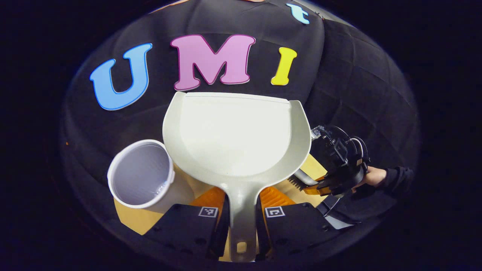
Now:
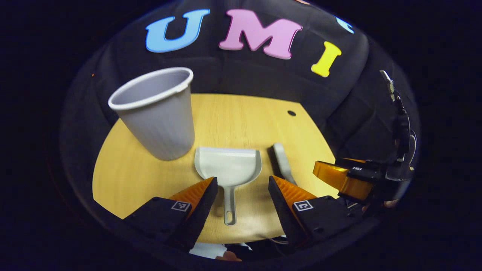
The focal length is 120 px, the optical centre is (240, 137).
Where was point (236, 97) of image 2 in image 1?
hidden
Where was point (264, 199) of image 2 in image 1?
hidden
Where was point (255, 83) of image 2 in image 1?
hidden
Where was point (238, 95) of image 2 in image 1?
hidden
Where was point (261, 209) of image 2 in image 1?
hidden
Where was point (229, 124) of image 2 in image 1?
hidden
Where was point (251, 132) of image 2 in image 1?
hidden
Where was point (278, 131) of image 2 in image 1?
hidden
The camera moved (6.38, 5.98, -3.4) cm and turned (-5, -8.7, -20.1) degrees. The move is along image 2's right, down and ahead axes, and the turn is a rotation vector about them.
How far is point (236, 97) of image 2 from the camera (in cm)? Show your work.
Same point in image 1: hidden, so can't triangulate
Estimated depth ≈ 40.2 cm
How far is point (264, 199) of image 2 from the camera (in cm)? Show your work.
Same point in image 1: hidden, so can't triangulate
Estimated depth ≈ 19.2 cm
